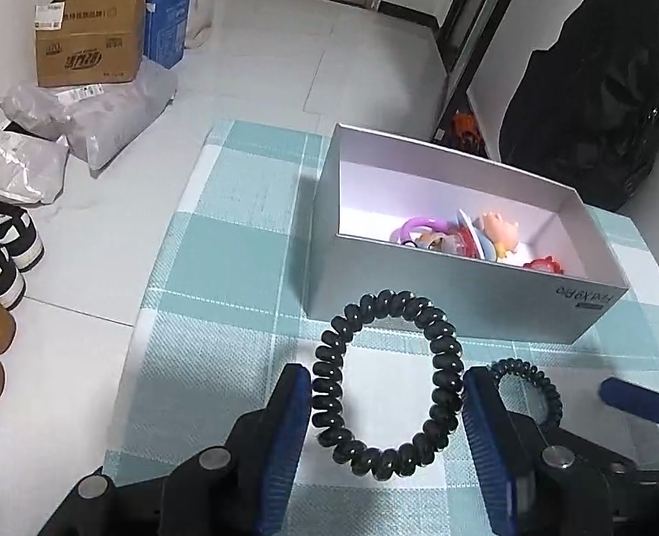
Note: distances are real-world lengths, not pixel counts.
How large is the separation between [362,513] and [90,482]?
12.7 centimetres

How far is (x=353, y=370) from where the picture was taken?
0.684 ft

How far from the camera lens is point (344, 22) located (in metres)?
1.831

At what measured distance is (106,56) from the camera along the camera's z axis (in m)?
0.795

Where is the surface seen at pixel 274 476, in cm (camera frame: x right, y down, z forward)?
(-1.2, 4.2, 7.8)

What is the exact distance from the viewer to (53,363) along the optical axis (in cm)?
56.5

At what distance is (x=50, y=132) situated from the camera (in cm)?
78.9

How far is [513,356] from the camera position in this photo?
235 millimetres

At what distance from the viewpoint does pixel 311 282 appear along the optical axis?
215 mm

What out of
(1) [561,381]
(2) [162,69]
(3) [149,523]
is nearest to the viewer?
(3) [149,523]

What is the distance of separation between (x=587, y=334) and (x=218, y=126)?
1.049 ft

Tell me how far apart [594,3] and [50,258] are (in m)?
1.011

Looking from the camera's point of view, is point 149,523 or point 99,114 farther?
point 99,114

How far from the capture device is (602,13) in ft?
1.405

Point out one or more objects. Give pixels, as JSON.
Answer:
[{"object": "black spiral hair tie", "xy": [390, 383]}]

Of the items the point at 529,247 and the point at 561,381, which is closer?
the point at 561,381

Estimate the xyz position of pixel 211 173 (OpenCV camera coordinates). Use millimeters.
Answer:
(-81, -64, 276)

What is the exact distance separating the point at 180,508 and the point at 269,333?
148 millimetres
